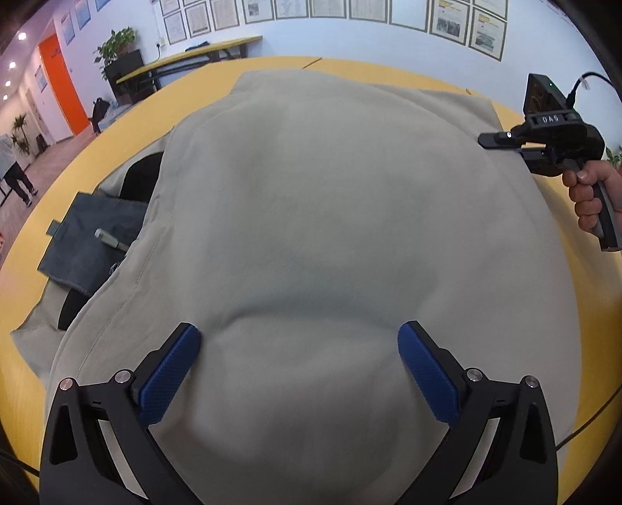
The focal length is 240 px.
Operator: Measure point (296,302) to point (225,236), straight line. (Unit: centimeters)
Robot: Around 5.1 cm.
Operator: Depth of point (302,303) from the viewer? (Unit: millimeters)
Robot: It's 112 mm away.
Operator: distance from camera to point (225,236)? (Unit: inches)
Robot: It's 4.8 in away.
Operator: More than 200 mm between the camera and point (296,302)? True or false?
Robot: False
